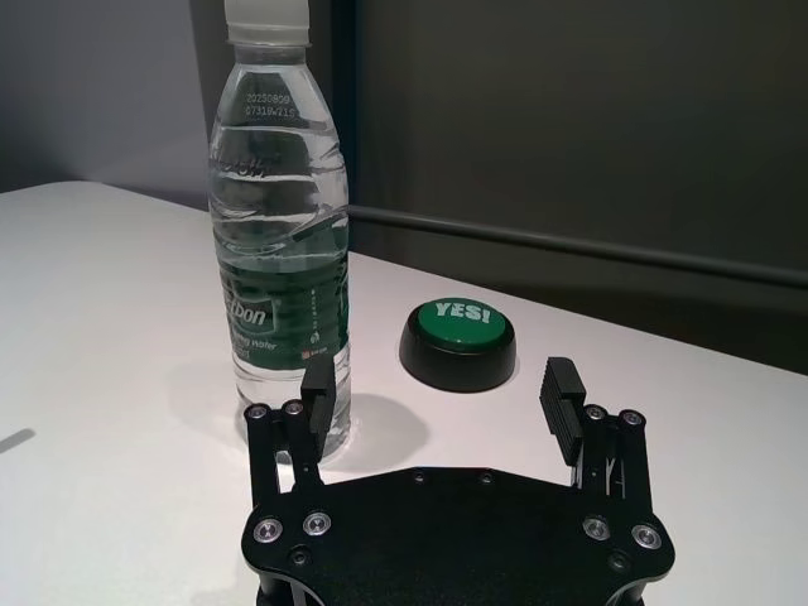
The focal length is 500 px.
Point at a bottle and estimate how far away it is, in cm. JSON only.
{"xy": [279, 183], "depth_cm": 18.6}
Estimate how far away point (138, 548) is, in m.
0.230
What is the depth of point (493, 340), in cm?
34.4
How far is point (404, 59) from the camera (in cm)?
84.6
